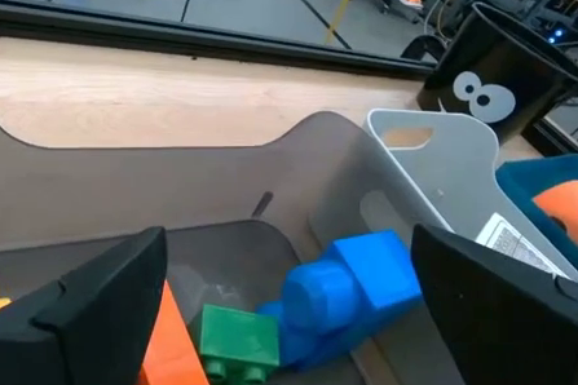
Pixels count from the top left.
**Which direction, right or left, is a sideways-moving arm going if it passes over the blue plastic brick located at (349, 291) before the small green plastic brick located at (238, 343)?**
left

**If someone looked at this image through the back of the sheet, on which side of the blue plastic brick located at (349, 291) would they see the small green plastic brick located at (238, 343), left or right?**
right

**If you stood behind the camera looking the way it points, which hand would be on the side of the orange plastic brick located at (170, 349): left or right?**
left

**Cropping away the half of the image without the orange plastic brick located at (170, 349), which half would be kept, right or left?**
left

